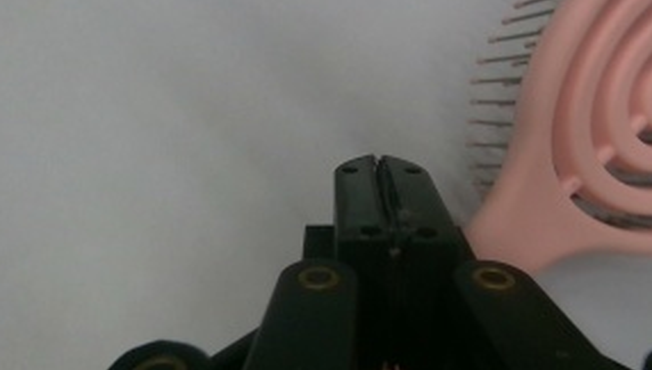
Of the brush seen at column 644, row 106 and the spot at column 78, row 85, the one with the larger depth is the spot at column 78, row 85.
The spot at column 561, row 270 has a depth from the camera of 12.7 cm.
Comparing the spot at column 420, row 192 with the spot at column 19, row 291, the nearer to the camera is the spot at column 420, row 192.
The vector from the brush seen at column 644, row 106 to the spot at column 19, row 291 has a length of 15.1 cm.
